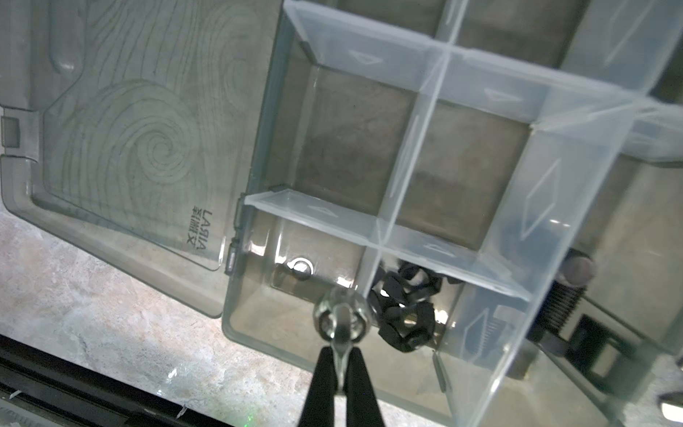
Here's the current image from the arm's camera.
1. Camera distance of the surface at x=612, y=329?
11.9 centimetres
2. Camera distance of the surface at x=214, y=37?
15.1 centimetres
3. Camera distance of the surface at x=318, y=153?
15.4 centimetres
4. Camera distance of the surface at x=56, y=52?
16.7 centimetres
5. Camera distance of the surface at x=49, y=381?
22.3 centimetres
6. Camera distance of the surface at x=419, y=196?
15.0 centimetres
